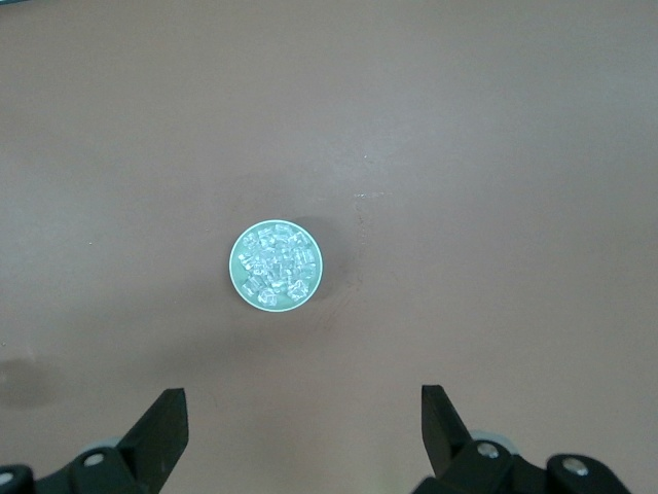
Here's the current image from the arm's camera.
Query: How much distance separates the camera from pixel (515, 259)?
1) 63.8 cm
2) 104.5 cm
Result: 1) 63.8 cm
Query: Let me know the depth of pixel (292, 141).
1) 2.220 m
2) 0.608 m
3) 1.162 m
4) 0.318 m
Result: 2) 0.608 m
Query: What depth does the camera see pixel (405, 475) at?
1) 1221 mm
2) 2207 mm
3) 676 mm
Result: 3) 676 mm
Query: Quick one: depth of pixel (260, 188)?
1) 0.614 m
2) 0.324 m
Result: 1) 0.614 m
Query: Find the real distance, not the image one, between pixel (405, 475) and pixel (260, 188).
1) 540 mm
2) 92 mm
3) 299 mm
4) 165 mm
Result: 1) 540 mm
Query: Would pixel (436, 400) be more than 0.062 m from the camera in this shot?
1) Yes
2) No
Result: 1) Yes
